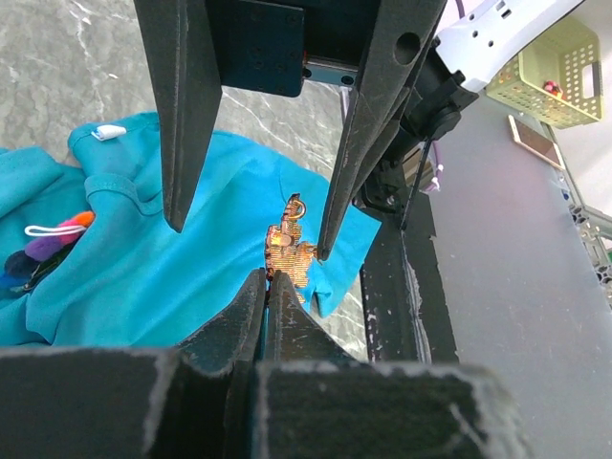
(1) which is deeper point [142, 52] or point [540, 147]
Solution: Point [540, 147].
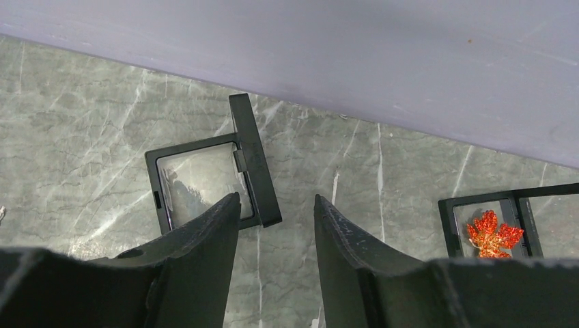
(2) which is deeper point [153, 249] or point [333, 65]
Solution: Point [333, 65].
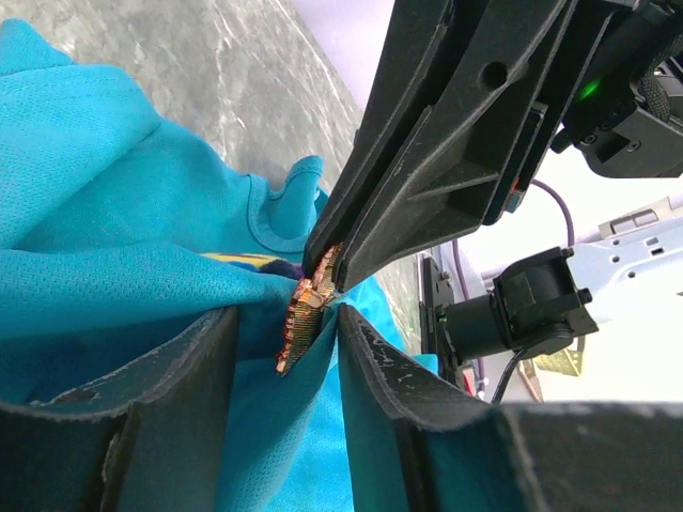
(3) which is deeper point [419, 402] or point [498, 206]
Solution: Point [498, 206].
